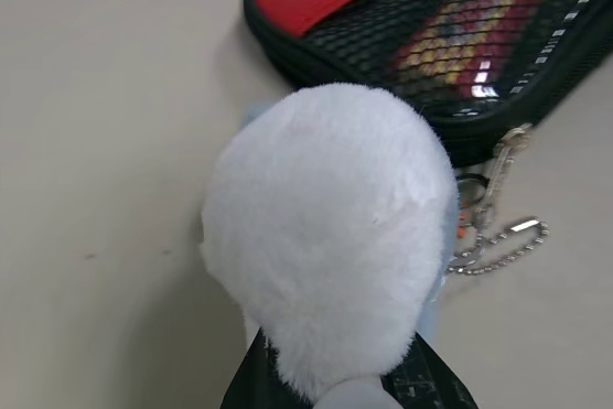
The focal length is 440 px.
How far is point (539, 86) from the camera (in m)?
0.12
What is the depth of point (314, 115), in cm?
7.1
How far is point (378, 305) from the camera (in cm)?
6.4
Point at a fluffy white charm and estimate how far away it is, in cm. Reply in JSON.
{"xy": [331, 192], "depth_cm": 6.5}
